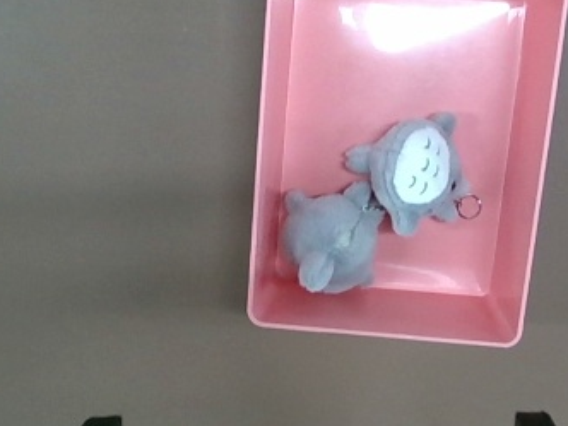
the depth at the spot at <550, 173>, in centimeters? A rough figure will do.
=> 63
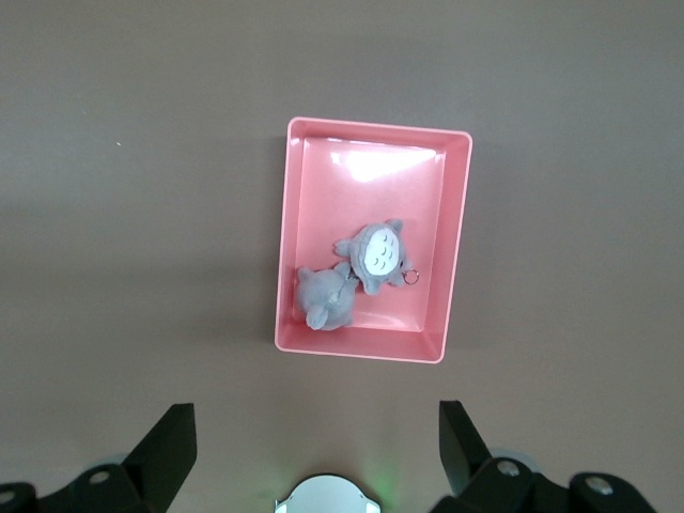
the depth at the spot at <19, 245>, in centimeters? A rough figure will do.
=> 67
